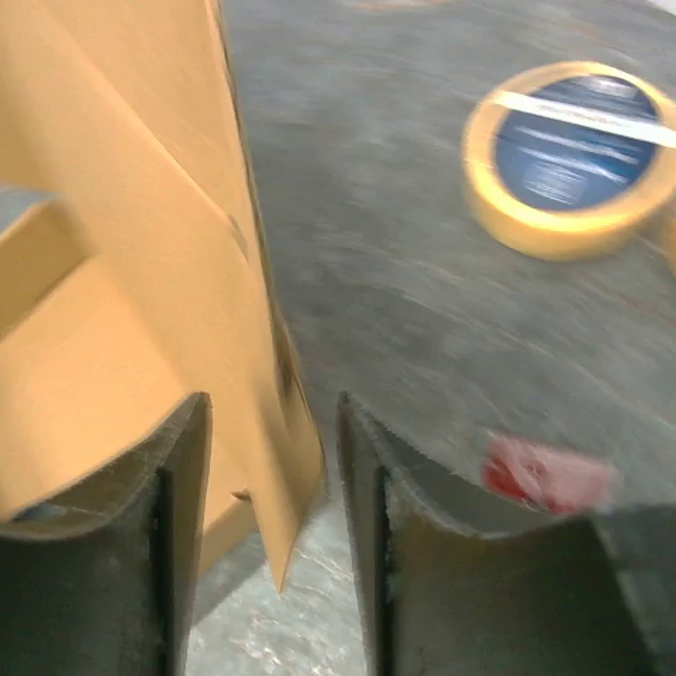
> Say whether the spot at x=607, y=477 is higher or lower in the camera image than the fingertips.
The spot at x=607, y=477 is lower in the camera image.
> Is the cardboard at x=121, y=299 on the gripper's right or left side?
Left for the cardboard at x=121, y=299.
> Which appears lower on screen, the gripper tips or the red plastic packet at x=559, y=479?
The red plastic packet at x=559, y=479 is lower in the picture.
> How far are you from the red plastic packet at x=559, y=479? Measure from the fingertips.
The fingertips are 21.6 centimetres from the red plastic packet at x=559, y=479.
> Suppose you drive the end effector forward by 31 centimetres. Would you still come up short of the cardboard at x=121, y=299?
nope
